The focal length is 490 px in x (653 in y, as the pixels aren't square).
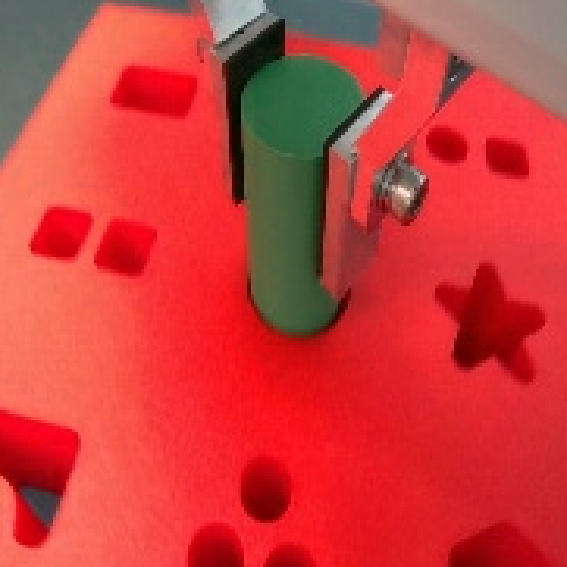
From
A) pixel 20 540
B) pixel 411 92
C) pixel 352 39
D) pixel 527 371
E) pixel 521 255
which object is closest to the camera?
pixel 411 92

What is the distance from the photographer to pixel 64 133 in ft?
0.659

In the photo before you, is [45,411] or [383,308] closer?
[45,411]

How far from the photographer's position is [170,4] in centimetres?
35.1

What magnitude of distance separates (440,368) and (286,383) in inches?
1.95

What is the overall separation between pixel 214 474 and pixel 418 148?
0.439ft

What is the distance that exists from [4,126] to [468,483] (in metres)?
0.276

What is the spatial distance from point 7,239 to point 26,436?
0.056 meters

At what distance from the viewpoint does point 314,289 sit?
0.148 m

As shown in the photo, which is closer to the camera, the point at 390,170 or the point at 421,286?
the point at 390,170

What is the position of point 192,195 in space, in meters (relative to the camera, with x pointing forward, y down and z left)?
(0.186, -0.025, 0.035)

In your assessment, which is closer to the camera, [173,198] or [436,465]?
[436,465]

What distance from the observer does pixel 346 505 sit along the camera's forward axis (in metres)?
0.132

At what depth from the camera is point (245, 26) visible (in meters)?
0.133

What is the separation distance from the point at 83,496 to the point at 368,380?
8.7 cm

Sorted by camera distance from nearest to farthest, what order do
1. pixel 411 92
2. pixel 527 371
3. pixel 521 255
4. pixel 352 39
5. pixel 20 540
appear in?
pixel 411 92
pixel 20 540
pixel 527 371
pixel 521 255
pixel 352 39

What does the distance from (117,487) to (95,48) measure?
0.543 feet

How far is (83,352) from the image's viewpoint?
15.1 centimetres

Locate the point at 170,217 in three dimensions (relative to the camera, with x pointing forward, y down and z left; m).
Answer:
(0.180, -0.018, 0.042)

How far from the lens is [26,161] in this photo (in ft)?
0.629

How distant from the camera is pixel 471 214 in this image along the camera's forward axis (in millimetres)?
191

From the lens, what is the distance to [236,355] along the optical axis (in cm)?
15.4

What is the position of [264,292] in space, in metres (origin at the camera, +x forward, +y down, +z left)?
(0.152, 0.002, 0.006)
